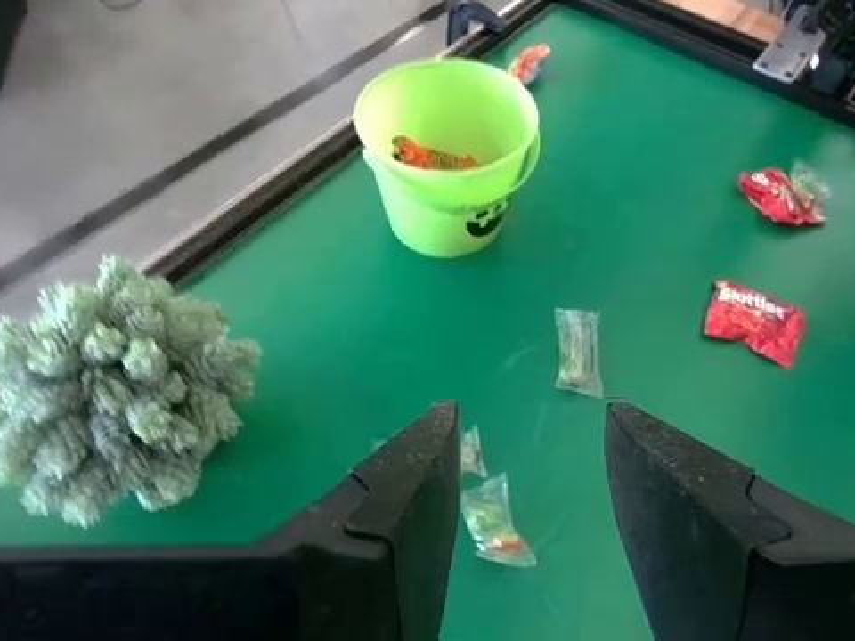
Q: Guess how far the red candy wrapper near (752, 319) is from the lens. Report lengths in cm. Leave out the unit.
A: 49.8
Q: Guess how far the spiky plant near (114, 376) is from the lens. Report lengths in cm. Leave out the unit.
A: 30.5
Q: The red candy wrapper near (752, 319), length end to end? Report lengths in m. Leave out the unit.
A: 0.080
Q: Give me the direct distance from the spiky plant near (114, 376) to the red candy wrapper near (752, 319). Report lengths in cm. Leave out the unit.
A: 47.2
